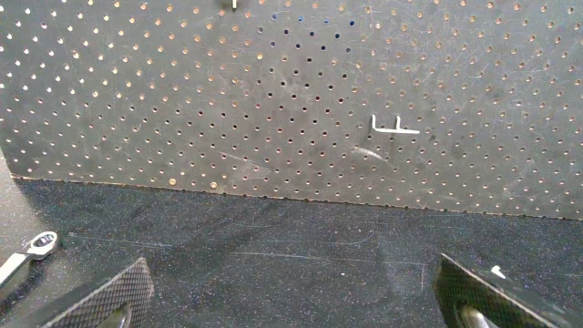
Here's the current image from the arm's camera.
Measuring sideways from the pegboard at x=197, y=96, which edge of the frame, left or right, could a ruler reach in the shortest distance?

left

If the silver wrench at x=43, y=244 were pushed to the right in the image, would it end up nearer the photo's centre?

yes

